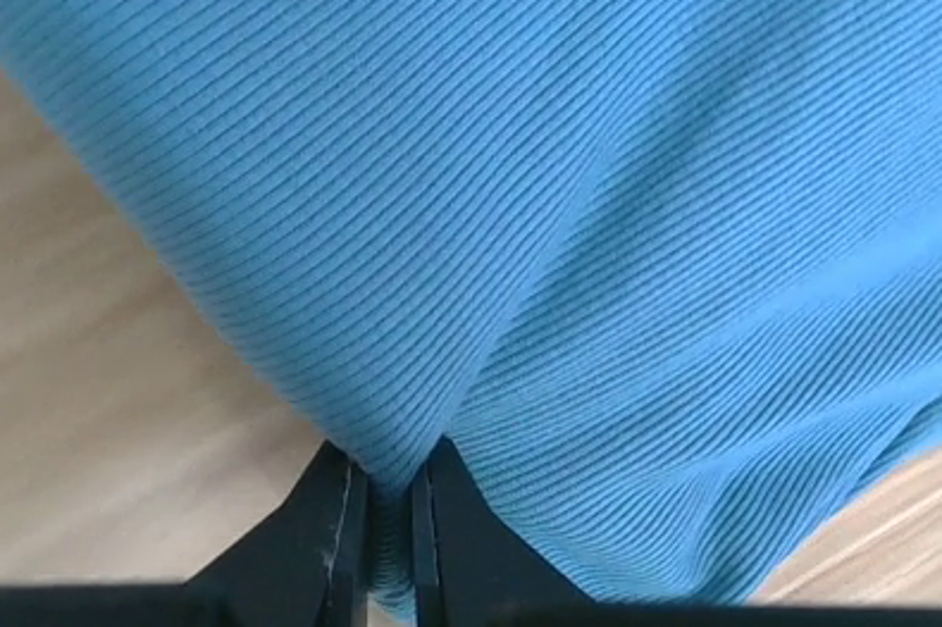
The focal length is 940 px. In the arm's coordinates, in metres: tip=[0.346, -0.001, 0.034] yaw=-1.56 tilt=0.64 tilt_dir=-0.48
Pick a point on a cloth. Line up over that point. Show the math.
Cloth: pixel (640, 137)
Going straight down, the gripper lands at: (391, 457)
Offset right in the picture ≈ 0.033 m
Offset up in the picture ≈ 0.051 m
Picture right, in the arm's axes = (cos(yaw), sin(yaw)) = (cos(-1.56), sin(-1.56)) = (0.011, -1.000)
Picture up, in the arm's axes = (-sin(yaw), cos(yaw)) = (1.000, 0.011)
Move = offset right × picture right + offset up × picture up = 0.033 × (0.011, -1.000) + 0.051 × (1.000, 0.011) = (0.051, -0.032) m
New position = tip + move = (0.346, -0.001) + (0.051, -0.032) = (0.397, -0.033) m
Length of the move = √(0.051² + (-0.032)²) = 0.060 m
Already lined up (within 0.02 m)? 0.060 ≥ 0.02, so no
